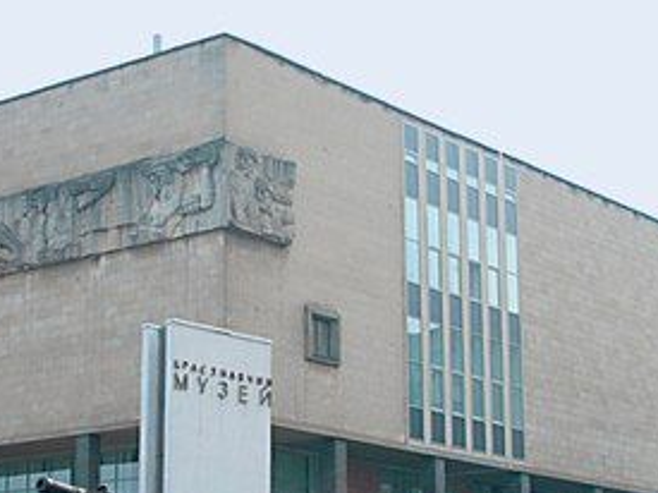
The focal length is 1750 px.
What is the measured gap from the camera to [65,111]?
185ft

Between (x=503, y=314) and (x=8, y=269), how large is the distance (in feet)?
58.0

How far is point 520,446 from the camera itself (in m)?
62.2

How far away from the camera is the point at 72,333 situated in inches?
2122

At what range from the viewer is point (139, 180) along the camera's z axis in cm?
5322

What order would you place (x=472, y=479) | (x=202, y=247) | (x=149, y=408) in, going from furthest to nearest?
(x=472, y=479), (x=202, y=247), (x=149, y=408)

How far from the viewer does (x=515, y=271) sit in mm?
63257

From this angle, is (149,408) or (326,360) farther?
(326,360)

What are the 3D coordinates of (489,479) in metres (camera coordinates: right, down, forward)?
(5.86, 8.54, 64.18)

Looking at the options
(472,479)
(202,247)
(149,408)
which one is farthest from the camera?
(472,479)

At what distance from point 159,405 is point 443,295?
73.6 ft

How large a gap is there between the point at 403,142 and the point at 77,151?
36.0 ft

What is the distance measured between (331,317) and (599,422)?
16949 mm

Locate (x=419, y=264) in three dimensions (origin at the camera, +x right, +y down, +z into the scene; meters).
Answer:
(3.02, 0.60, 58.40)

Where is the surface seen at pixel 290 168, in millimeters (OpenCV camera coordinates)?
(-1173, -2376, 53504)

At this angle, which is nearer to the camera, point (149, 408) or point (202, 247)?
point (149, 408)

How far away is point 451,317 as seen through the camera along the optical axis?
2334 inches

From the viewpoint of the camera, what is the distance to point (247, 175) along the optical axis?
2040 inches

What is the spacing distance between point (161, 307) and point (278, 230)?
165 inches

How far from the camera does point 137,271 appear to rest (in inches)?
2076

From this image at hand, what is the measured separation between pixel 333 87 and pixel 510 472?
15.7 meters

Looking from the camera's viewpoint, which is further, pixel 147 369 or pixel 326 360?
pixel 326 360

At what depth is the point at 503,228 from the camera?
63144 millimetres
